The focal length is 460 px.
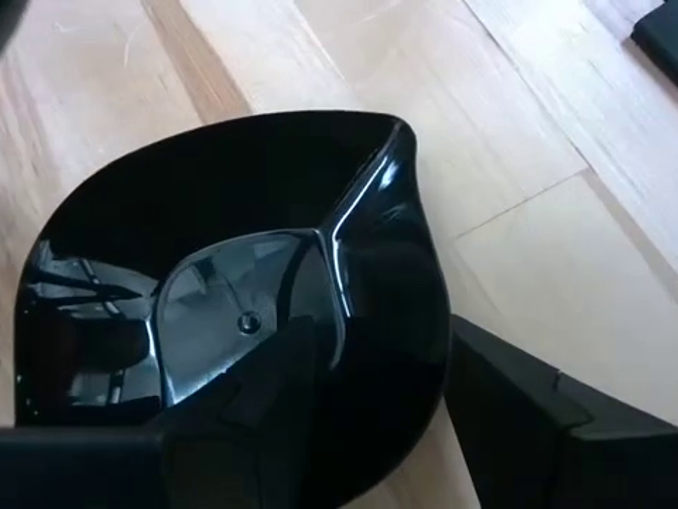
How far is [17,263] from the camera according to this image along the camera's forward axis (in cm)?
12.4

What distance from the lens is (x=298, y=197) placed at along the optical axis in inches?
4.23

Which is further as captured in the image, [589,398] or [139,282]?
[139,282]

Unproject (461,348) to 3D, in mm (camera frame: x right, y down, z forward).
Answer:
(24, 18, 89)

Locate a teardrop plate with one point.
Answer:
[235,325]

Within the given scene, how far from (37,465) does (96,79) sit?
0.456ft

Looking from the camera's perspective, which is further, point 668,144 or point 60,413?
point 668,144

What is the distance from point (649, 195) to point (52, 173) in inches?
6.57

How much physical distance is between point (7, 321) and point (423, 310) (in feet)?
0.354

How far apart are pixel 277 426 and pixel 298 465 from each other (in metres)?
0.024

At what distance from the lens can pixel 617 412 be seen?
6.2cm

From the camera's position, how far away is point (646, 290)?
0.114m

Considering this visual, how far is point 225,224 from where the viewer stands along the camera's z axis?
0.107 m

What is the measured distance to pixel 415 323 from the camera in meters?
0.103

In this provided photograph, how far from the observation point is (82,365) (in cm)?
9.9

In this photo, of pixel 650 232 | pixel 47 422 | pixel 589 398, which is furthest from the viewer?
pixel 650 232

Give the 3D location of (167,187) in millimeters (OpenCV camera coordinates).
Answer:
(-41, -16, 108)

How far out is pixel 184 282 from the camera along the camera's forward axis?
105 mm
